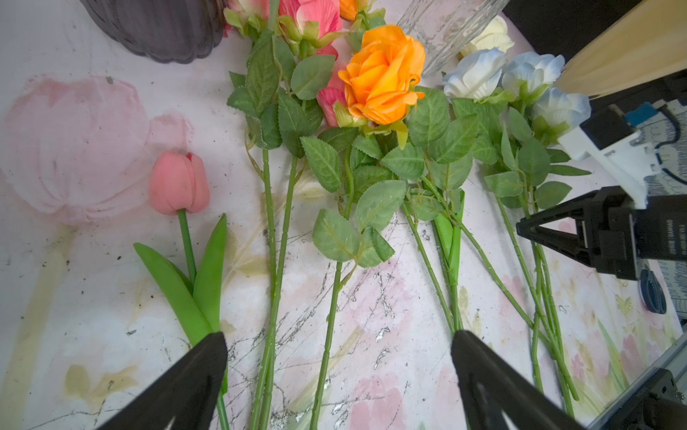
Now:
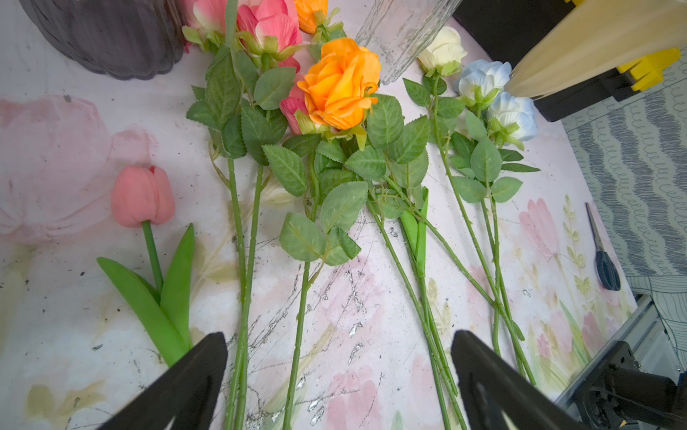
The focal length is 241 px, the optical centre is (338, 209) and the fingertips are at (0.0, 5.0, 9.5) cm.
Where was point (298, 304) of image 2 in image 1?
[329, 304]
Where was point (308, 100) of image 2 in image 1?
[348, 92]
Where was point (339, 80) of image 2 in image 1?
[385, 72]
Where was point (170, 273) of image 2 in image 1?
[203, 263]
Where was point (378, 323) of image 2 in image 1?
[405, 329]
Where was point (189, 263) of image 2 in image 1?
[221, 254]
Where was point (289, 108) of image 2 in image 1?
[327, 99]
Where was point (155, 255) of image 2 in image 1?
[189, 244]
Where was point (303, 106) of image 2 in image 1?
[343, 98]
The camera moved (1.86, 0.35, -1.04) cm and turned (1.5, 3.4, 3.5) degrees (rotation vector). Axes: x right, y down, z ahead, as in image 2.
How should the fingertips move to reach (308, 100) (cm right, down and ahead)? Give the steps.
In image 1: (348, 92)
Lens distortion: small
Corrected for the turn = (348, 92) rotated by (-1.5, -3.4, -3.5) degrees = (327, 100)
Shift in x = 327 - 308 = 19 px
Pixels from centre = 327 - 338 = -11 px
Depth = (focal length * move right - pixels from centre * move ahead) / shift = (241 * 1.86 - (-11) * (-1.04)) / 19 = (448.26 - 11.44) / 19 = 436.82 / 19 = 23.0 cm
Right of the camera ~ -2.9 cm
Down from the camera ~ -9.7 cm
From the fingertips = (right, down, depth) - fingertips = (-2.9, -9.7, 23.0) - (0.0, 5.0, 9.5) = (-2.9, -14.7, 13.5) cm
Between the fingers? no
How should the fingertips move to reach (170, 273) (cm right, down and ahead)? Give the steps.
In image 1: (203, 263)
Lens distortion: small
Corrected for the turn = (203, 263) rotated by (-1.5, -3.4, -3.5) degrees = (186, 281)
Shift in x = 186 - 170 = 16 px
Pixels from centre = 186 - 338 = -152 px
Depth = (focal length * move right - pixels from centre * move ahead) / shift = (241 * 1.86 - (-152) * (-1.04)) / 16 = (448.26 - 158.08) / 16 = 290.18 / 16 = 18.1 cm
Right of the camera ~ -12.7 cm
Down from the camera ~ 4.5 cm
From the fingertips = (right, down, depth) - fingertips = (-12.7, 4.5, 18.1) - (0.0, 5.0, 9.5) = (-12.7, -0.5, 8.6) cm
Between the fingers? no
